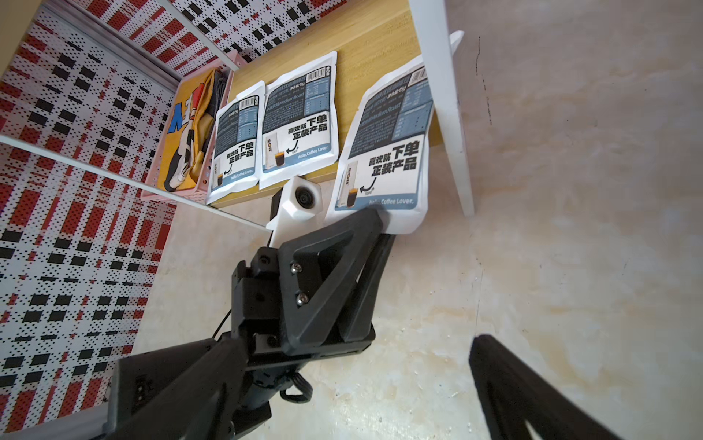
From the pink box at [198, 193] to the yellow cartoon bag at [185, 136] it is 17 cm.
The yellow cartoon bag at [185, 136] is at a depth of 59 cm.
